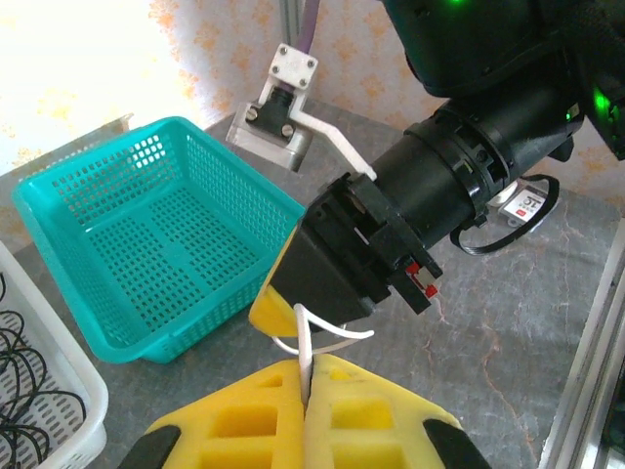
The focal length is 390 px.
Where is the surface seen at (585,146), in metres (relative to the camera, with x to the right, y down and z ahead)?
(0.442, -0.142, 0.606)

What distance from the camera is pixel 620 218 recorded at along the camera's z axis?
571 millimetres

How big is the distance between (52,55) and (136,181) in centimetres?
19.9

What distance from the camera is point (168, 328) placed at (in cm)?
36.1

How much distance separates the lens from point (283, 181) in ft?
2.159

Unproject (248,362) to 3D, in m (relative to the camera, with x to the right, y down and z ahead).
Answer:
(-0.069, 0.147, 0.445)

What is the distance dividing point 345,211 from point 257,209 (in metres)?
0.349

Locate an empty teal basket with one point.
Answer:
(166, 322)

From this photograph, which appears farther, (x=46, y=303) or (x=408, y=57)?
(x=46, y=303)

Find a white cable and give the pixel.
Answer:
(305, 347)

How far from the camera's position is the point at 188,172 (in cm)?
64.4

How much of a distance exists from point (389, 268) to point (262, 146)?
85 millimetres

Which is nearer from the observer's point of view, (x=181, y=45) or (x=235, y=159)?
(x=235, y=159)

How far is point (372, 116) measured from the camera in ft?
2.788

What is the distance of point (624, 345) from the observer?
431 millimetres

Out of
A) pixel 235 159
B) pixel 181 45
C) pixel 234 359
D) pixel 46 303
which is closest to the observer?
pixel 46 303

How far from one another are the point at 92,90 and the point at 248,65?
0.327m

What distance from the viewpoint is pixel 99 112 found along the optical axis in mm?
602

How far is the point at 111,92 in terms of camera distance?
0.604 meters
